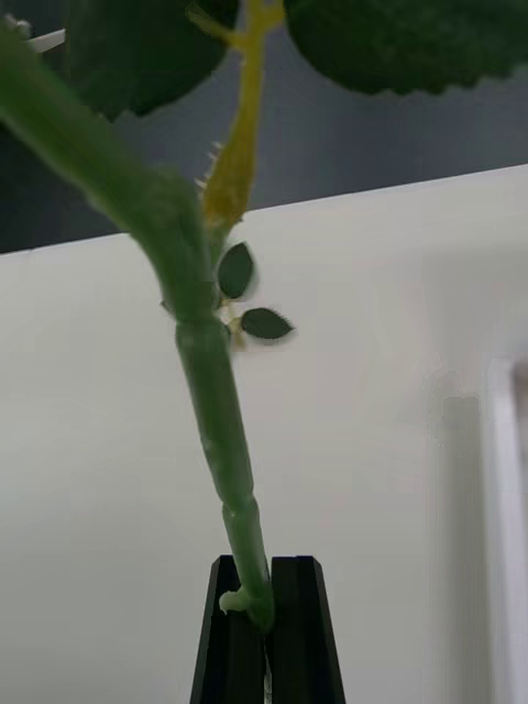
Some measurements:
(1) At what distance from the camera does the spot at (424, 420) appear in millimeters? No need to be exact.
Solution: 313
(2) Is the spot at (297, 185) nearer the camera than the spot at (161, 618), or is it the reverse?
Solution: spot at (161, 618)
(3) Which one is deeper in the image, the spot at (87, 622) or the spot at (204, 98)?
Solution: spot at (204, 98)
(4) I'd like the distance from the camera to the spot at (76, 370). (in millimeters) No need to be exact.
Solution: 407
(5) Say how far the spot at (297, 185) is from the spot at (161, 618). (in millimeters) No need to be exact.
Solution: 1247
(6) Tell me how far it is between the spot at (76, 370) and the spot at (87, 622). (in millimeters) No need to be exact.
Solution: 211
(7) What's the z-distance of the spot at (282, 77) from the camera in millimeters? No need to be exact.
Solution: 1462
